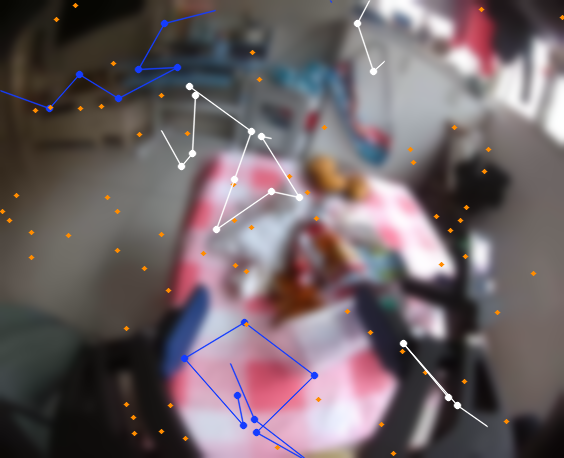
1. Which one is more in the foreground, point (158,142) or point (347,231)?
Point (347,231).
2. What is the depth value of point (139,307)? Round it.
The depth is 55 centimeters.
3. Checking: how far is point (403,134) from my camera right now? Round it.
112 centimeters from the camera.
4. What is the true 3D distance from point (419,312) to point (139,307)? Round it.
The distance is about 73 centimeters.
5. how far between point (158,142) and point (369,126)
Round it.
roughly 134 centimeters
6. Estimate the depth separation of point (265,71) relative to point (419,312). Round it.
by 76 centimeters
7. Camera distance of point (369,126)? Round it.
109 centimeters or so.
